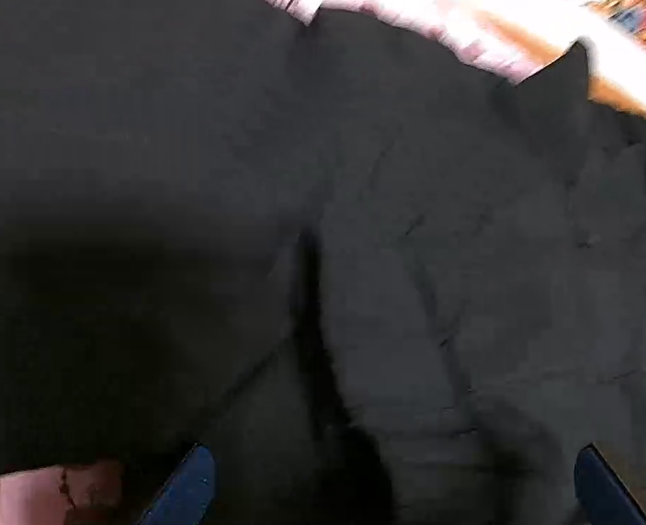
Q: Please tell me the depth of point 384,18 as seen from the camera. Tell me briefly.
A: 25.4 cm from the camera.
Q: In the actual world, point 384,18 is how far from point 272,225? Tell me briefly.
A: About 18.4 cm apart.
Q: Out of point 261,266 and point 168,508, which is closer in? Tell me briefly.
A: Point 168,508, by the look of it.
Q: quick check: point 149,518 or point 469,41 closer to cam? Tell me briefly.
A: Point 149,518 is nearer.
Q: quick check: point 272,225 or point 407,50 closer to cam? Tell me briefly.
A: It's point 272,225.
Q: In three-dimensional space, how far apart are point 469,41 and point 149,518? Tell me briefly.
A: Somewhere around 42.5 cm.
